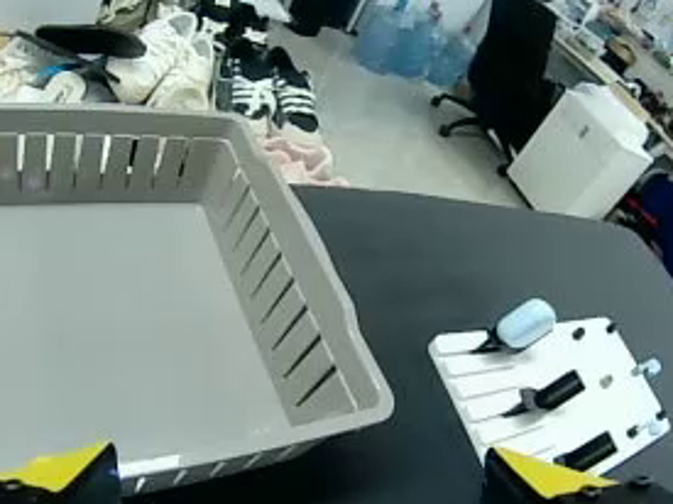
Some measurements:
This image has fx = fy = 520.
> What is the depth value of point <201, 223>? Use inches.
The depth is 15.3 inches.
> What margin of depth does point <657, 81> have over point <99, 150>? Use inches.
101.1 inches more distance.
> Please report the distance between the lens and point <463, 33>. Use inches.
130.1 inches from the camera.
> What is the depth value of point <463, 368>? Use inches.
The depth is 15.5 inches.
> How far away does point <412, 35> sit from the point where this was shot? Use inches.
Somewhere near 114.2 inches.
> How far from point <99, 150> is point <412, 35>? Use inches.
Estimated: 115.1 inches.
